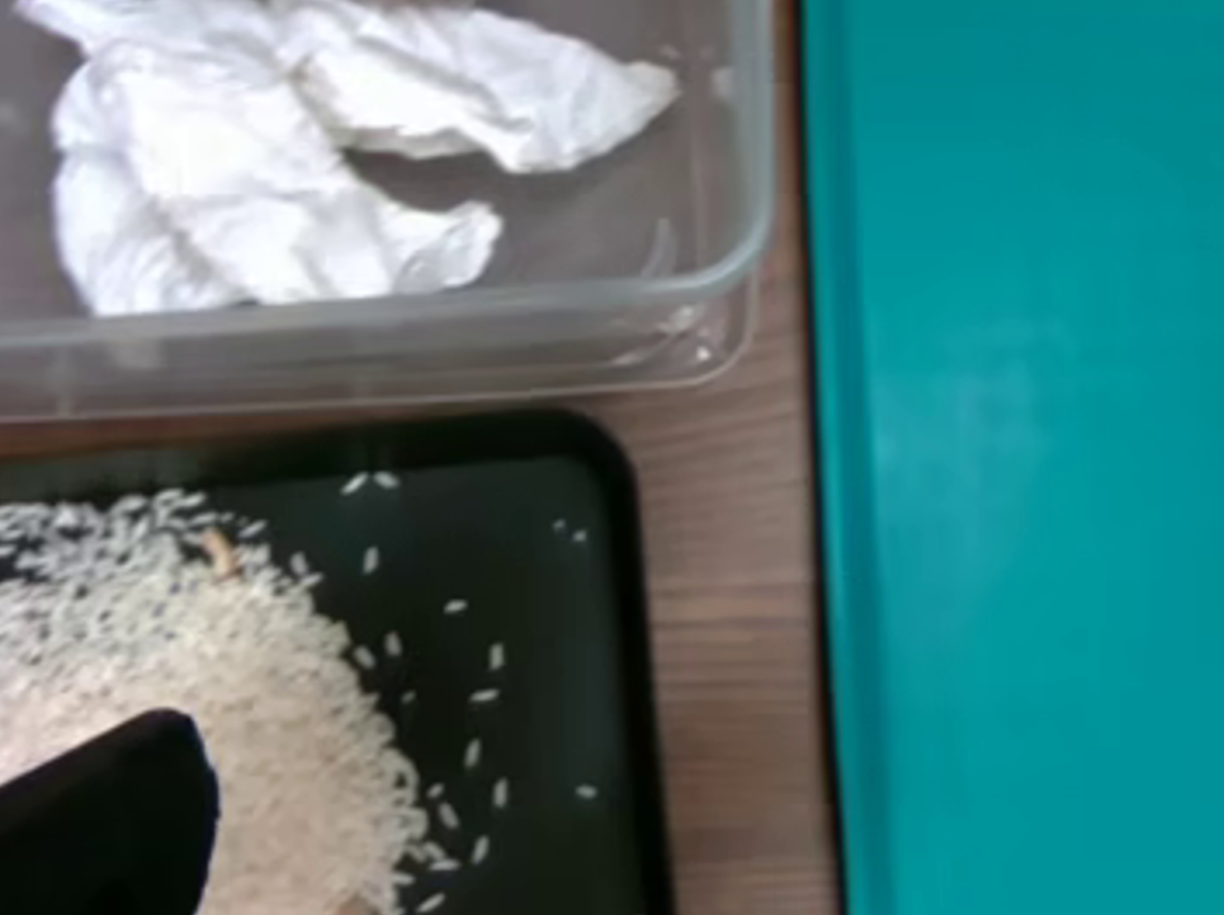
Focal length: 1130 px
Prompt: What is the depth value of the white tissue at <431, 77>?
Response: 304 millimetres.

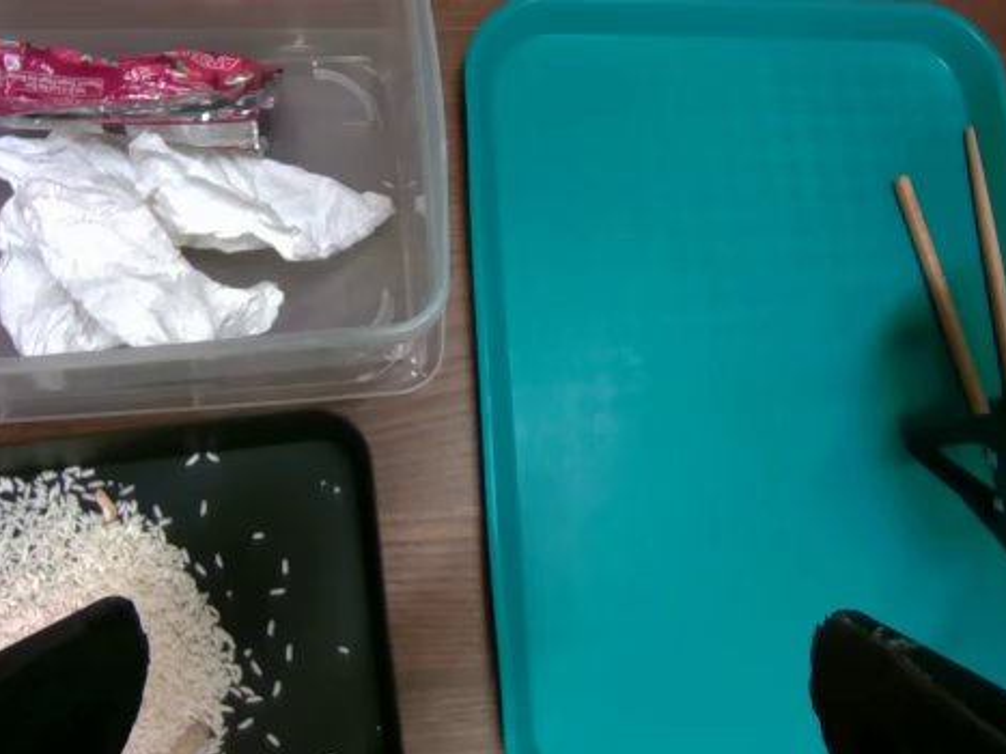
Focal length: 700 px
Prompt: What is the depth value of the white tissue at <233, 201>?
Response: 298 millimetres.

